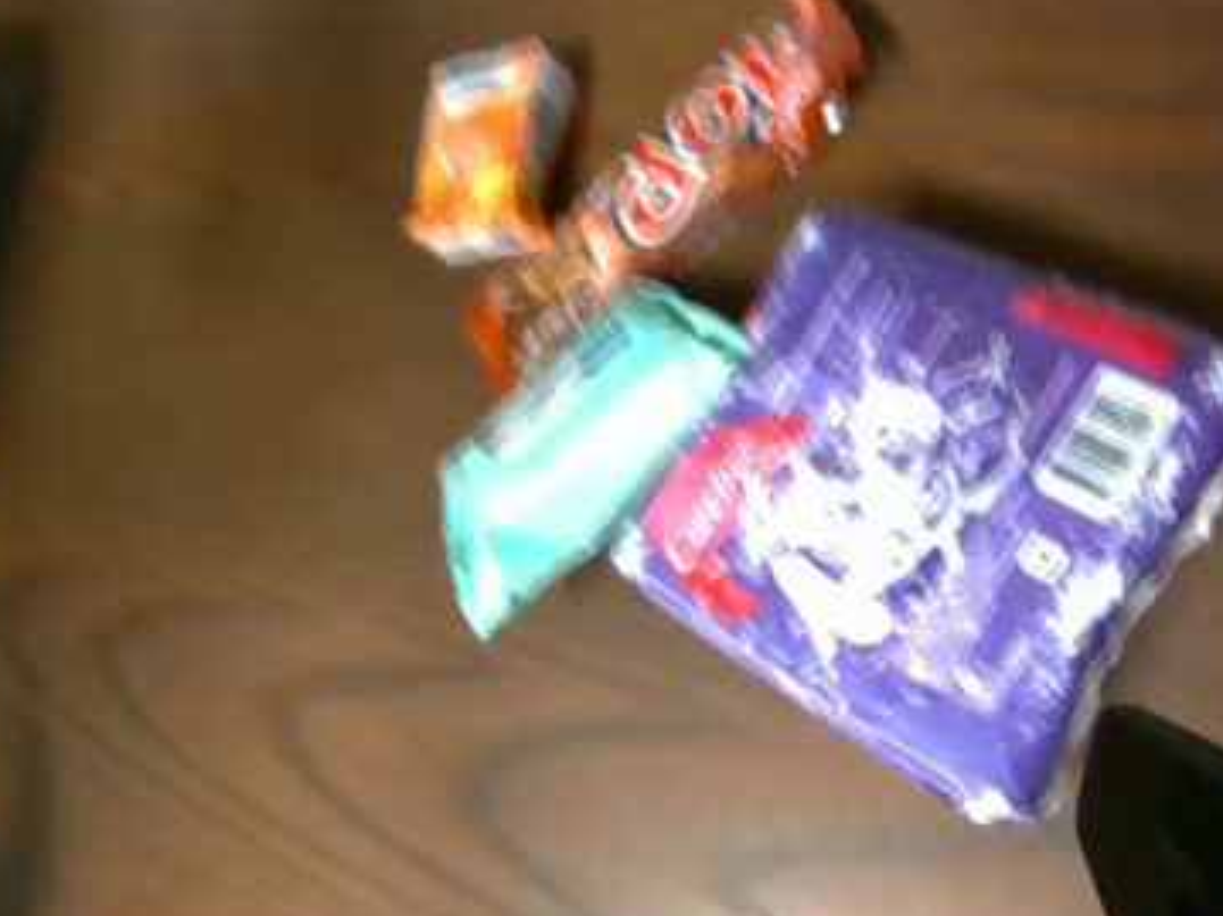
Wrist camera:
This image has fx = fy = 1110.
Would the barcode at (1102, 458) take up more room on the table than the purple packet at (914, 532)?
no
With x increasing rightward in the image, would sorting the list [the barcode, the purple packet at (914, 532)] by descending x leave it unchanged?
yes
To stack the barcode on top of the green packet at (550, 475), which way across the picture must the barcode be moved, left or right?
left
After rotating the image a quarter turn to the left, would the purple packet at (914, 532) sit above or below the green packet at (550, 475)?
above
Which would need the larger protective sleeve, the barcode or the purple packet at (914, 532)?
the purple packet
